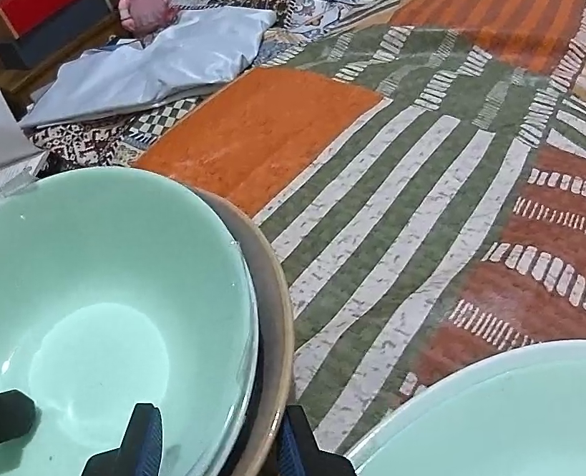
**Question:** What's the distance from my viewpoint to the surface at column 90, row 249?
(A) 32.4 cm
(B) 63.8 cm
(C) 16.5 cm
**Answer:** (C) 16.5 cm

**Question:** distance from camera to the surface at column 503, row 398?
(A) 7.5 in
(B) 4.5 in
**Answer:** (B) 4.5 in

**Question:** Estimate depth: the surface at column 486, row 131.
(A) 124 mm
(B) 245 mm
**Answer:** (B) 245 mm

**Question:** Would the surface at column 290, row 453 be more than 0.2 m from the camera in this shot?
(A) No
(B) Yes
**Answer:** (A) No

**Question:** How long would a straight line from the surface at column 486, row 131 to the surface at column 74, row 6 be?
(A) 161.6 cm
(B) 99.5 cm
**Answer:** (B) 99.5 cm

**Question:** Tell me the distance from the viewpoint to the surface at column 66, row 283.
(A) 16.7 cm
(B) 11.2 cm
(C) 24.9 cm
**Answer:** (A) 16.7 cm

